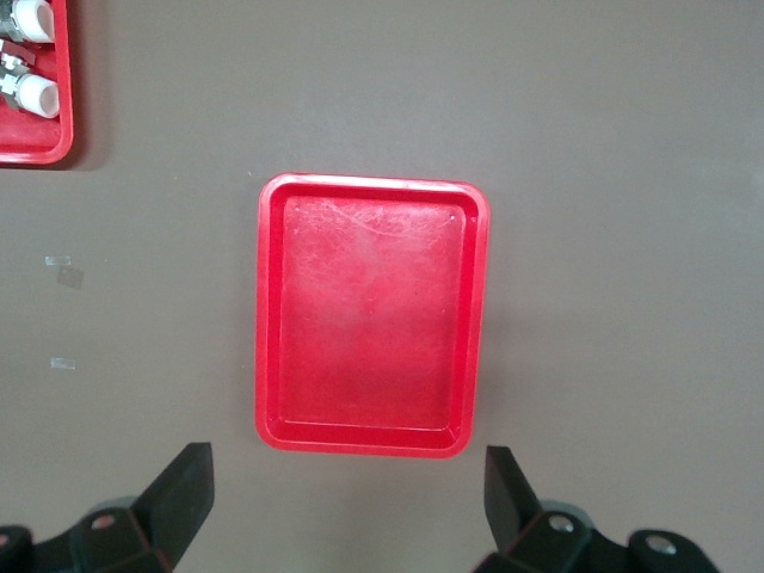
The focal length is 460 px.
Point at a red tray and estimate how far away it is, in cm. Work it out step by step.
Position in the image: (271, 315)
Opposite edges: (362, 453), (376, 178)
Size in the image = sqrt((376 - 362)^2 + (453 - 178)^2) = 275 px
Physical size: about 33.0 cm
Depth = focal length * physical size / size in the image = 460 * 33.0 / 275 = 55.2 cm
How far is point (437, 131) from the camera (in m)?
0.545
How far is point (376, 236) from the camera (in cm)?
55.9
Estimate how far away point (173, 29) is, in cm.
53.3
